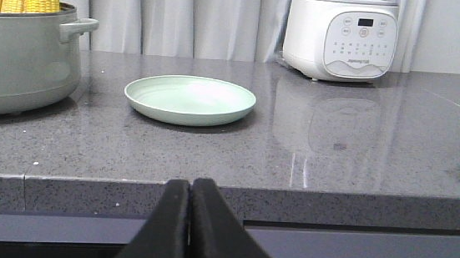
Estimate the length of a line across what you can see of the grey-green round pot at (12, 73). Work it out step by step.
True span ≈ 12.2 cm
Edges: (9, 13), (14, 112)
Span in the image = √((14 - 9)² + (112 - 13)²) = 99 px
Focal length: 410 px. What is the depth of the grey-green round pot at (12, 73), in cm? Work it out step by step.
Distance from the camera = focal length · true span / span in the image = 410 · 12.2 / 99 = 50.5 cm
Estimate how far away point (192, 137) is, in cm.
53.1
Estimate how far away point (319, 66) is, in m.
0.840
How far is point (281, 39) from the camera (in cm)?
101.0
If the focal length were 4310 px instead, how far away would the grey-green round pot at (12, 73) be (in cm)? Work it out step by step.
Distance from the camera = focal length · true span / span in the image = 4310 · 12.2 / 99 = 531.1 cm
